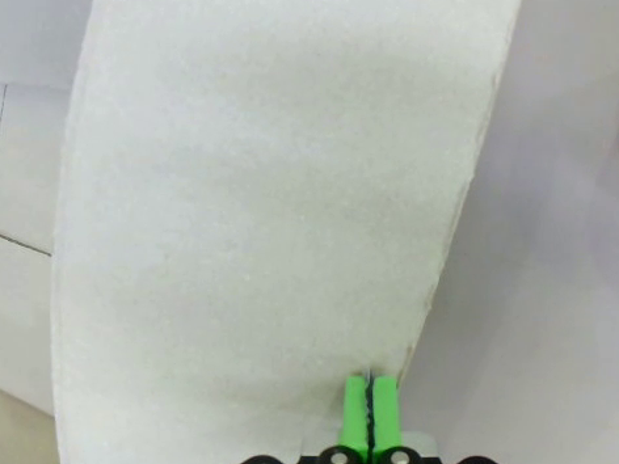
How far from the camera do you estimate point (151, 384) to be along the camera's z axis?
14.3cm

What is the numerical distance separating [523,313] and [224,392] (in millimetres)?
172

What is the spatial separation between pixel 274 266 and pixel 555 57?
0.602 ft

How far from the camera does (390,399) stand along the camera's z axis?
0.122 m

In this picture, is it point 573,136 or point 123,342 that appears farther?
point 573,136

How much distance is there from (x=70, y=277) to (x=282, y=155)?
0.273 feet

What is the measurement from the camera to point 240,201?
0.124m

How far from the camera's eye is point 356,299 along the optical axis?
12.8 centimetres

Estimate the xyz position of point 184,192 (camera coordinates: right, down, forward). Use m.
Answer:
(-0.034, -0.011, 0.125)

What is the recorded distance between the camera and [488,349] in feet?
0.792

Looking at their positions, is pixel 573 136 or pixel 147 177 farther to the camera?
pixel 573 136

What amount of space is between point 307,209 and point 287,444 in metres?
0.080

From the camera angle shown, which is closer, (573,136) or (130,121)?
(130,121)

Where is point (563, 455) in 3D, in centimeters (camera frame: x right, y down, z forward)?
(16.6, 14.5, 25.1)

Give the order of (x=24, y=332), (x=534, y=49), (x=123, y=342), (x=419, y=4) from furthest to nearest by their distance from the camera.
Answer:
(x=24, y=332), (x=534, y=49), (x=123, y=342), (x=419, y=4)

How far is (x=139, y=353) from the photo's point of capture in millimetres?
141

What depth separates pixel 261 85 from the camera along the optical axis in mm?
116

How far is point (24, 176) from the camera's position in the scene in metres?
0.248

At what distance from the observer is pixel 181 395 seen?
14.3cm

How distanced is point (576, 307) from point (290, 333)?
0.602ft

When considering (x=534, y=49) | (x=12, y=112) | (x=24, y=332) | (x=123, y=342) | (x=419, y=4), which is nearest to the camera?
(x=419, y=4)

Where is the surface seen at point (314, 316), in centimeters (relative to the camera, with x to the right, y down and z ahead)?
(0.1, 2.4, 13.1)

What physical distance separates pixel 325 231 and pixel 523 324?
16.7cm
